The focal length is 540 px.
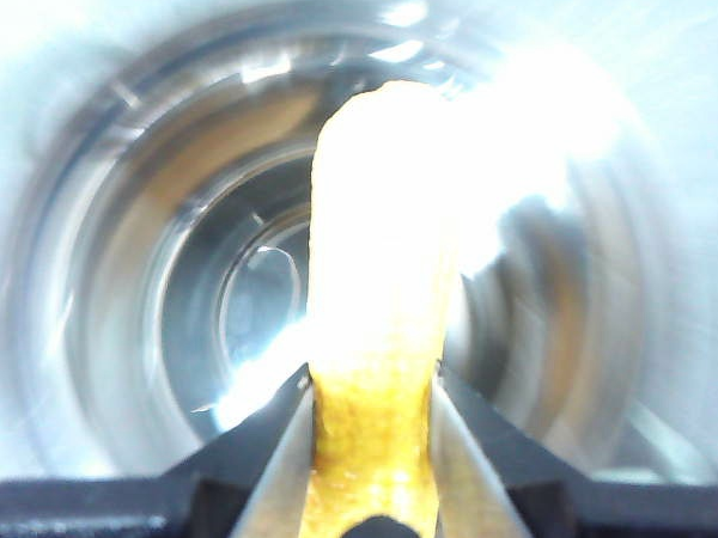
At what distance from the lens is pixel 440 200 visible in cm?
11.6

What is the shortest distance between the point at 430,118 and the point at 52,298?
174 millimetres

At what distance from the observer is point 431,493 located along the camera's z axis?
12.8 cm

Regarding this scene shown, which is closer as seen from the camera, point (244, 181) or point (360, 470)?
point (360, 470)

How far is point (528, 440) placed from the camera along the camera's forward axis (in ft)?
0.313

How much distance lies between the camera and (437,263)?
11.8cm

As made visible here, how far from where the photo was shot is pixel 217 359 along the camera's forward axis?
28.1cm

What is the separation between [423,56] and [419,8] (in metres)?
0.019

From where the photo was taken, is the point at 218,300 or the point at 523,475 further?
the point at 218,300

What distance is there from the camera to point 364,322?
0.117 metres

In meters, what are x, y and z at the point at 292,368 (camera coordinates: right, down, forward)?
(-0.035, 0.053, 0.285)

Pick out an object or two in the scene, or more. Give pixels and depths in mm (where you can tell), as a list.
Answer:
- shiny steel pot bowl (160, 287)
- corn (375, 287): 115 mm

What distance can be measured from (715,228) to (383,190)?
289 mm

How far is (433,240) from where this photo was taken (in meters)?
0.116

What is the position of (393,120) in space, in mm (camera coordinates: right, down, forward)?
(7, -32, 115)

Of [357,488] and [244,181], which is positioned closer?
[357,488]

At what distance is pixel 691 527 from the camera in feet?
0.175
